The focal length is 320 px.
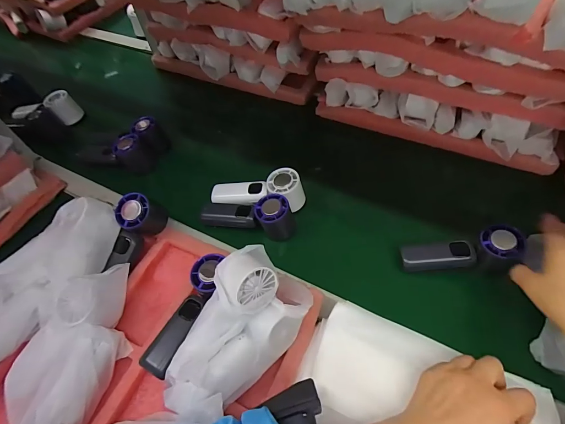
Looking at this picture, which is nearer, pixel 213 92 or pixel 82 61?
pixel 213 92

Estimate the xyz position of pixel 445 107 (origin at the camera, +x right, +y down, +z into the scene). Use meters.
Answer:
(0.286, -0.184, 0.557)

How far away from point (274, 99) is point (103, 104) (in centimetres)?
43.5

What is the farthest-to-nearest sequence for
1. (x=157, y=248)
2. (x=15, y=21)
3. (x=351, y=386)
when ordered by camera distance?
(x=15, y=21) > (x=157, y=248) > (x=351, y=386)

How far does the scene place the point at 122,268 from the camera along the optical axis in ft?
1.39

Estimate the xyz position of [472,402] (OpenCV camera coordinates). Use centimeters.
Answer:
(16.7, 16.7, 27.9)

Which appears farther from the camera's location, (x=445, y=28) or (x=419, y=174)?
(x=419, y=174)

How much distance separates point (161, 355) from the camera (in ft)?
1.22

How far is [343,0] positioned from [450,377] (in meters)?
0.51

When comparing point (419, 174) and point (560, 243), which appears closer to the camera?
point (560, 243)

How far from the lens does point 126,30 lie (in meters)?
1.12

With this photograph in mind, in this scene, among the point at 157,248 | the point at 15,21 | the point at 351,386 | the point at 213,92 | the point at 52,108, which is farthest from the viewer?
the point at 15,21

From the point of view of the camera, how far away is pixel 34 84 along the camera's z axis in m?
0.94

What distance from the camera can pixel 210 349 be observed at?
347 millimetres

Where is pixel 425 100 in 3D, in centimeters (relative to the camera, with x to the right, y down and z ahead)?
(25.5, -19.9, 56.5)

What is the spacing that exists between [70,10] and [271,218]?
41.22 inches

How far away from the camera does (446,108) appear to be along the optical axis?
0.56 m

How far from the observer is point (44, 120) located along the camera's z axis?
2.335 feet

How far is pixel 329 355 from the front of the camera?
35.6cm

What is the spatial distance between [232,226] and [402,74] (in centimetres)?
39.6

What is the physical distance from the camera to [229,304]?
0.35 metres

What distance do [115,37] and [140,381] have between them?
1.00m
